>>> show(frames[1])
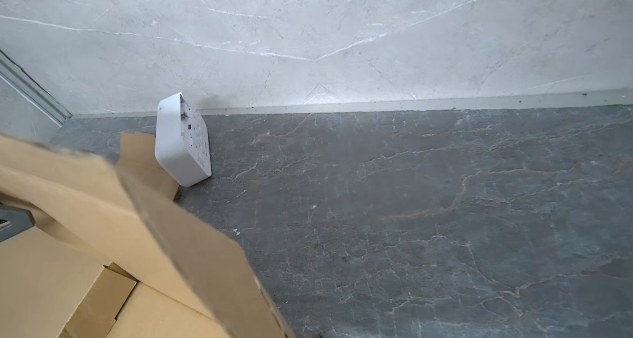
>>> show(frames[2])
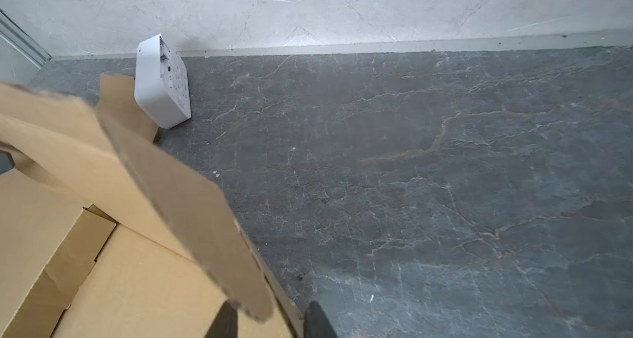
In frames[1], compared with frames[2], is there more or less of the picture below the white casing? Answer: less
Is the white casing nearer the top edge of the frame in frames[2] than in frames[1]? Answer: yes
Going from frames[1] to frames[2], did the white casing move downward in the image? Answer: no
